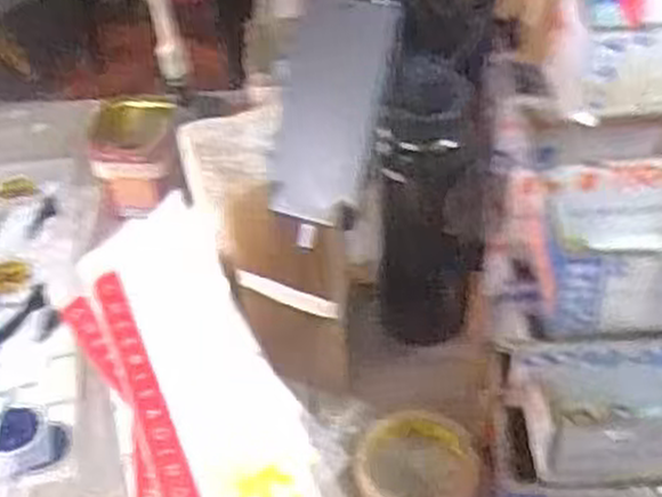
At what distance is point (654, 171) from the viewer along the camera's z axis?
623 millimetres

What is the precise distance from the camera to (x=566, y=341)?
1.980 feet

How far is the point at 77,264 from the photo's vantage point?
0.908 m

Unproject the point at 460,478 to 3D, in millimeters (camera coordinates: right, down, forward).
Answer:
(104, 185, 726)

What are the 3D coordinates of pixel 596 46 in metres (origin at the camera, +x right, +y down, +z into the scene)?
(0.174, -0.132, 0.592)

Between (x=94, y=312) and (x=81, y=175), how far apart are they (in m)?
0.231

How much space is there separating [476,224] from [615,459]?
21.2cm

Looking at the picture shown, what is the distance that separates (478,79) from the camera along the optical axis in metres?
0.731

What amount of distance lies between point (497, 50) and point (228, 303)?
0.317 meters

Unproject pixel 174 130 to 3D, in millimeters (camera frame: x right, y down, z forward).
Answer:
(-158, -118, 912)

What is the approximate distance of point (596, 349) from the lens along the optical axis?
607 millimetres

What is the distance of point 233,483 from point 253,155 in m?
0.308

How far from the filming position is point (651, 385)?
24.98 inches

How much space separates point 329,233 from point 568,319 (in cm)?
19.5

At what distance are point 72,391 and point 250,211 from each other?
255mm

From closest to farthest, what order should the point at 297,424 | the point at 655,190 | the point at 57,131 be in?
1. the point at 655,190
2. the point at 297,424
3. the point at 57,131

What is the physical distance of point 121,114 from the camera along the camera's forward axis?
100.1 cm

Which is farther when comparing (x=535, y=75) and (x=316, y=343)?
(x=316, y=343)

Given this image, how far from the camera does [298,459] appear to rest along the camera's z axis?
2.360ft

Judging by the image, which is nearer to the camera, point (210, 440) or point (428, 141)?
point (428, 141)

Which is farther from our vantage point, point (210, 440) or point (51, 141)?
point (51, 141)

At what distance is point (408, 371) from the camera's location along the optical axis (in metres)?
0.830

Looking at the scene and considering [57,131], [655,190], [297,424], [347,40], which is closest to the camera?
[655,190]
